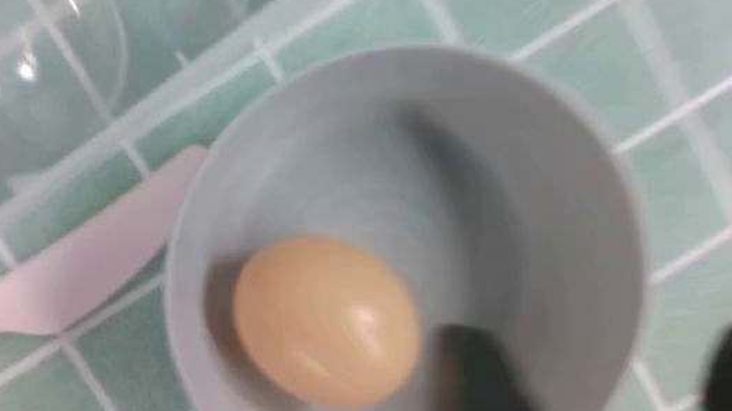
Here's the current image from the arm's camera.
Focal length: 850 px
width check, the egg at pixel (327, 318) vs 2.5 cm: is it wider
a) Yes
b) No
a

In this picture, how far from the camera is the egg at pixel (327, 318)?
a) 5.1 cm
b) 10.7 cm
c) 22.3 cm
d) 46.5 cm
c

